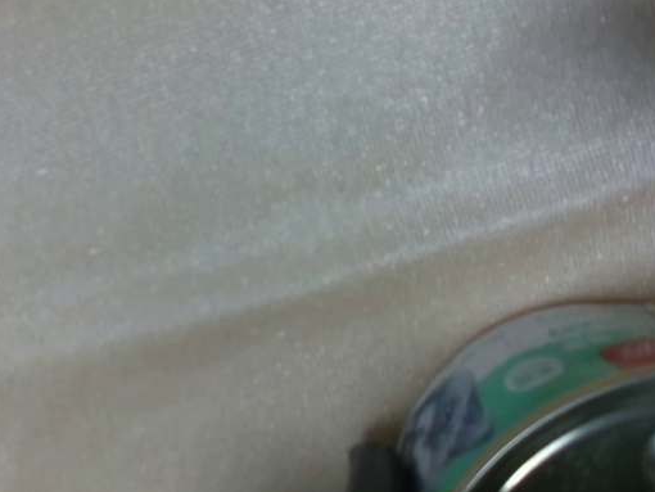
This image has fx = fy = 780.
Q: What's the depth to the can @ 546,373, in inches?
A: Close to 4.3 inches.
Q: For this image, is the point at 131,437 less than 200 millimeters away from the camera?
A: yep
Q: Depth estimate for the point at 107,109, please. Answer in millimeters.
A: The camera is 122 millimeters from the point at 107,109.
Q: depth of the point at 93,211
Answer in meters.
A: The point at 93,211 sits about 0.126 meters away.
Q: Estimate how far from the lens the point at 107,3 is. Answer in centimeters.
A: Looks like 11.8 centimeters.
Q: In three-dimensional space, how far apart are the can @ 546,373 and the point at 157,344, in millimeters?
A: Around 63 millimeters.
